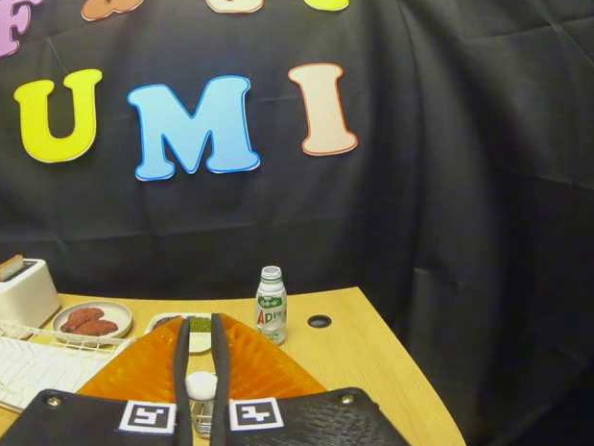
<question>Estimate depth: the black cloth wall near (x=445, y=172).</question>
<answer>33.1 inches</answer>
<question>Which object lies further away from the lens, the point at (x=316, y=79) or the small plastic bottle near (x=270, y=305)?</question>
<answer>The point at (x=316, y=79)</answer>
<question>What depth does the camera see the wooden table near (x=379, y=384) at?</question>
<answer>19.0 inches</answer>
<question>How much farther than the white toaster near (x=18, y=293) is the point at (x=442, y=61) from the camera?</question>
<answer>10.4 inches</answer>
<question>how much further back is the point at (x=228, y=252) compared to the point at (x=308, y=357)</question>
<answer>12.0 inches</answer>
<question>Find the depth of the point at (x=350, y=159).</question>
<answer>35.2 inches</answer>
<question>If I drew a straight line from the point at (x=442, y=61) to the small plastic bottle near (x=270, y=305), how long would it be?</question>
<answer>34.2 inches</answer>
